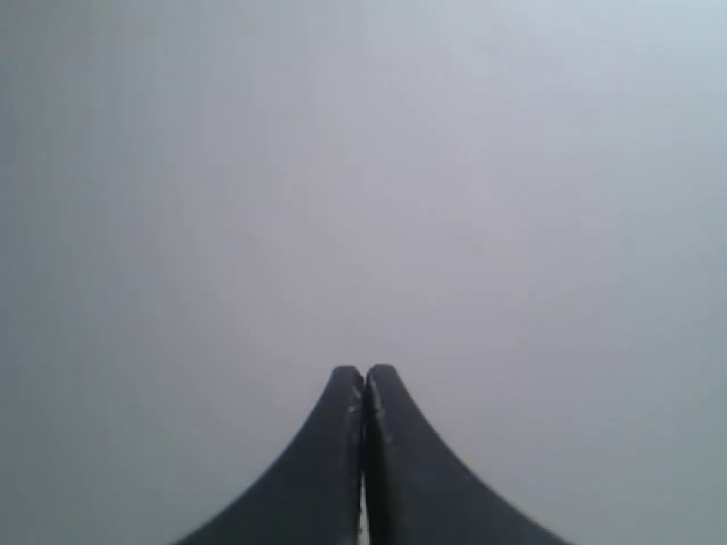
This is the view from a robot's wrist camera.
Give the depth of the surface at x=464, y=56 relative to the camera. Report lengths in m. A rough figure will do. Answer: about 0.40 m
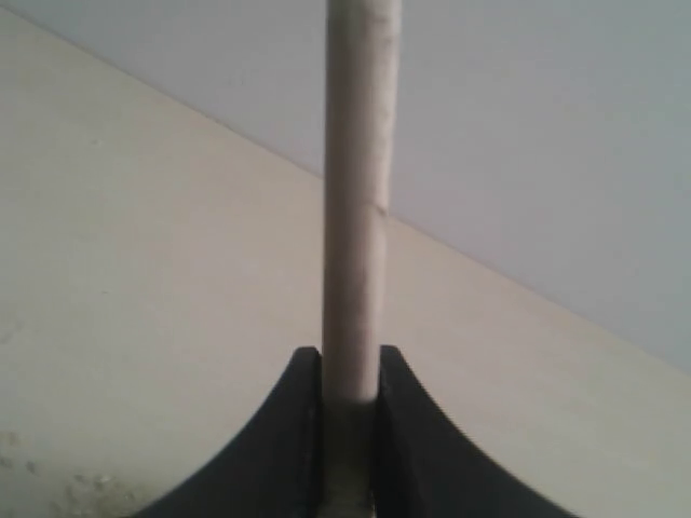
Give the depth of the surface at x=470, y=371 relative to the camera. Report lengths in m. A rough figure will do. Answer: about 0.35 m
